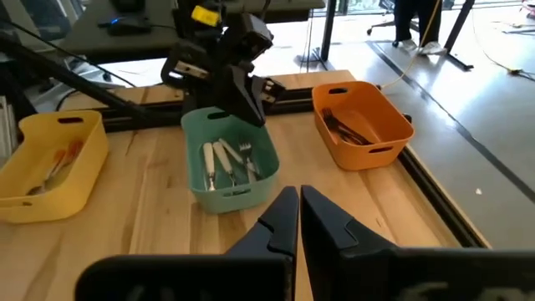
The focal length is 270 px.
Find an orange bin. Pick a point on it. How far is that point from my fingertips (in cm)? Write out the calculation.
Where the fingertips would meet: at (299, 196), depth ≈ 10.9 cm
Orange bin: at (378, 146), depth ≈ 46.3 cm
Ahead = object depth - fingertip depth = 46.3 - 10.9 = 35.4 cm
Right of the fingertips ≈ 17.0 cm
Down from the fingertips ≈ -2.5 cm
Straight-line distance = √(ahead² + right² + down²) = √(35.4² + 17.0² + (-2.5)²) = 39.3 cm
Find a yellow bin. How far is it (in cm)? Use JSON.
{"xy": [61, 186], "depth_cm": 38.3}
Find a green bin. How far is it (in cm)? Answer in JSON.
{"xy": [227, 198], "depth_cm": 40.6}
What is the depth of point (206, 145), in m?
0.547
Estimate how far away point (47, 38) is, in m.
1.567
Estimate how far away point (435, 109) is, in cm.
214.2
